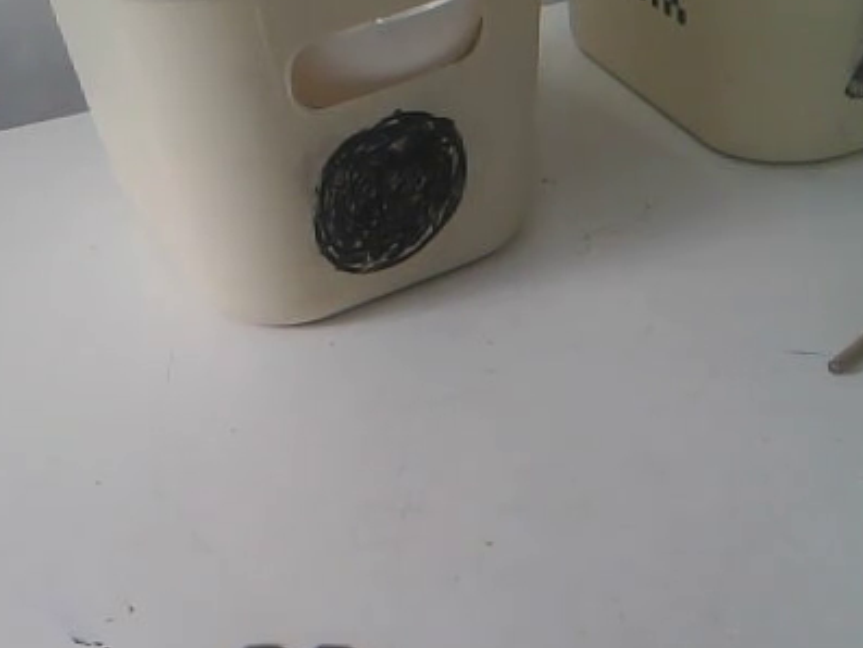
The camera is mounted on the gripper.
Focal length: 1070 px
check: width of the black scribbled circle at (x=390, y=188) < 16 cm? (Y/N)
Y
How far is the circle bin at (x=303, y=188) from the black scribbled circle at (x=390, y=188)?
3.7 cm
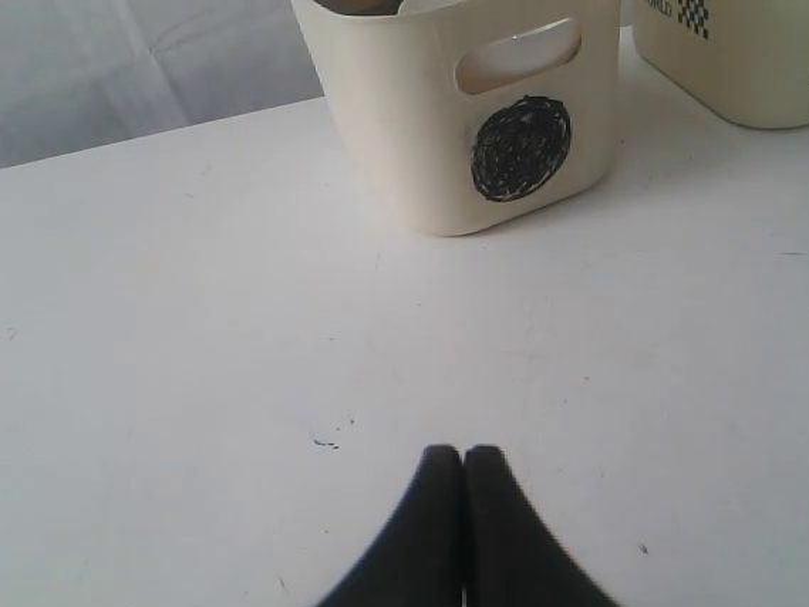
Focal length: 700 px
How far is the black scribbled circle at (x=522, y=142) from the circle bin at (x=465, y=155)?
3.7 cm
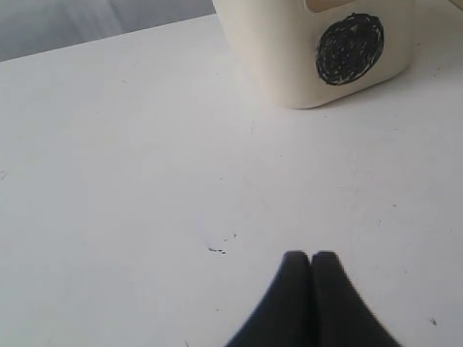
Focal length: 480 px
How far is the circle bin at (x=315, y=42) from the black scribbled circle at (x=351, y=45)?
3.6 cm
